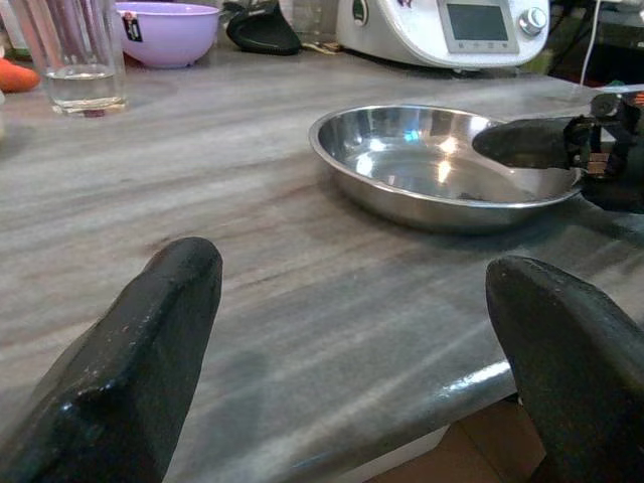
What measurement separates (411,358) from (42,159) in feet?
0.811

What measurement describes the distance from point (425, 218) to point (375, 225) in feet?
0.079

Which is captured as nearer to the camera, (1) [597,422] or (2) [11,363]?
(1) [597,422]

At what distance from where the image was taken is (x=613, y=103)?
0.194 metres

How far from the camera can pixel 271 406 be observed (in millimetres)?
120

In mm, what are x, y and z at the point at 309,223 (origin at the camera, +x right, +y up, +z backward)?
(-8, 8, -202)

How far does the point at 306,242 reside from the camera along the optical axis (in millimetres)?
189

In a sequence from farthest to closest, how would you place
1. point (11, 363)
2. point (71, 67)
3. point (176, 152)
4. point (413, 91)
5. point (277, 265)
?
point (413, 91)
point (71, 67)
point (176, 152)
point (277, 265)
point (11, 363)

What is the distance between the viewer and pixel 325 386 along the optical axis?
0.126 metres

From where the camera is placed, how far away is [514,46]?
547mm

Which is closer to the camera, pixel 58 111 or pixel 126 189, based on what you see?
pixel 126 189

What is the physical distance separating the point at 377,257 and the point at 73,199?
159mm

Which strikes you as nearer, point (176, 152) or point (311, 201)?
point (311, 201)

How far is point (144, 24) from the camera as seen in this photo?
442mm

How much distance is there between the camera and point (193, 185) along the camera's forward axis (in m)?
0.231

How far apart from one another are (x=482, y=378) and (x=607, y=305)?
71 mm

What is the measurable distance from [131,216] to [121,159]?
7.5cm

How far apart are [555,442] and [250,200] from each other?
0.579ft

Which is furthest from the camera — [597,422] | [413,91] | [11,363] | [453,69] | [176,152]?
[453,69]

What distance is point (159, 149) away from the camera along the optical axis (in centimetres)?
27.2

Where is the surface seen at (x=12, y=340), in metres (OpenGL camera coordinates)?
(-0.103, -0.033, -0.134)

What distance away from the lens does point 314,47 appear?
0.630 m

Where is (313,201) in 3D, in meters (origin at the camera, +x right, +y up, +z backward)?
(-0.007, 0.020, -0.221)
